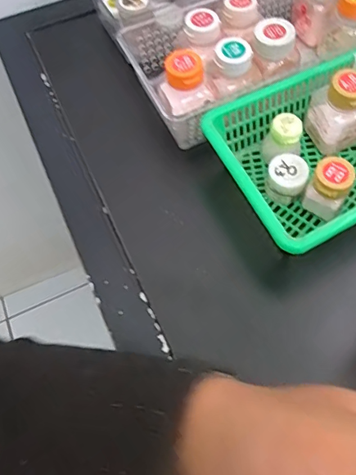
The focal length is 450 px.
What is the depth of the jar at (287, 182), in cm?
36.1
